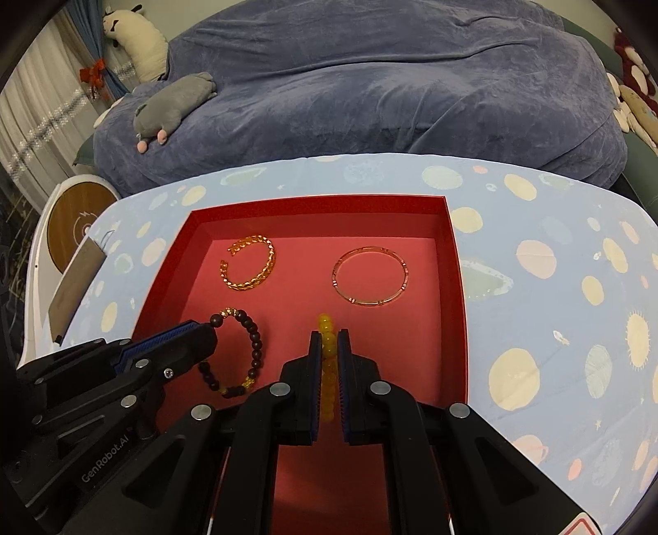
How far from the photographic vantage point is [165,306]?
19.9 cm

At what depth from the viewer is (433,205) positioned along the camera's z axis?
0.18m

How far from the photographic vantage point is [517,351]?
0.15 m

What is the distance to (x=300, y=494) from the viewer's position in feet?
0.41

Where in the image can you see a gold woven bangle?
(249, 263)

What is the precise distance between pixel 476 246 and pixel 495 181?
11.2 centimetres

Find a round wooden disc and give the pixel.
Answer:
(78, 226)

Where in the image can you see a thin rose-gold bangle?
(369,275)

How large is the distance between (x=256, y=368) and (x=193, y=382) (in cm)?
6.5

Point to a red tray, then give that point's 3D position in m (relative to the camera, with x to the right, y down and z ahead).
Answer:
[452,263], at (0.079, -0.009, 0.152)

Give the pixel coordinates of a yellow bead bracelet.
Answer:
(327, 341)

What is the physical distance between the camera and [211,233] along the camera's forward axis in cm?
25.6

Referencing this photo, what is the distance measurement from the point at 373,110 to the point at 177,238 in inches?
23.91

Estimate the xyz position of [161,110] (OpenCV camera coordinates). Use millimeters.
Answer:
(-653, -645, 665)

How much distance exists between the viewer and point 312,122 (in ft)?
2.04

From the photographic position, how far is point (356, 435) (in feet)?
0.22

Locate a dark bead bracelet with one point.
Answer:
[255, 350]

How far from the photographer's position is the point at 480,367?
15.1 cm

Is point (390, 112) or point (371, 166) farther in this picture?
point (390, 112)

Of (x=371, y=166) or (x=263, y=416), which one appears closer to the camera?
(x=263, y=416)

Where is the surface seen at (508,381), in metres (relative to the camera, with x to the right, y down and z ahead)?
(0.128, 0.075, 0.140)

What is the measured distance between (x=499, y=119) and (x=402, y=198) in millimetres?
643

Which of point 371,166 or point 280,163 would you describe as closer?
point 371,166
